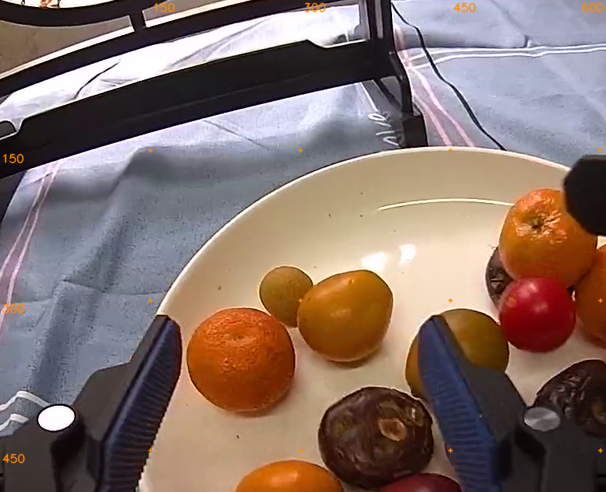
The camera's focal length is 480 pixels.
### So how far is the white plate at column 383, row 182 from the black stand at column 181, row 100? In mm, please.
173 millimetres

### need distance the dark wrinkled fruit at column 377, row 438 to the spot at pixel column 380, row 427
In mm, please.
5 millimetres

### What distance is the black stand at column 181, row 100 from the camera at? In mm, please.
338 millimetres

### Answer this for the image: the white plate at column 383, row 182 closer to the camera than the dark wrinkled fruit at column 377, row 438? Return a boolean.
false

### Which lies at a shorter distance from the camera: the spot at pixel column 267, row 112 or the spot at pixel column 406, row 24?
the spot at pixel column 267, row 112

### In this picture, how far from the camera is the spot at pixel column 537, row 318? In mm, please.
154 millimetres

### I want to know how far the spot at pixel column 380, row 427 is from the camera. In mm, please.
159 millimetres

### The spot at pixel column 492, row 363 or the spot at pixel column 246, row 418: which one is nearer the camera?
the spot at pixel column 492, row 363

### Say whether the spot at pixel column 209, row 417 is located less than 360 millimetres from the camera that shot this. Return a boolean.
true

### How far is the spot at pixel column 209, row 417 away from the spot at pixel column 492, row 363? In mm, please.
115 millimetres

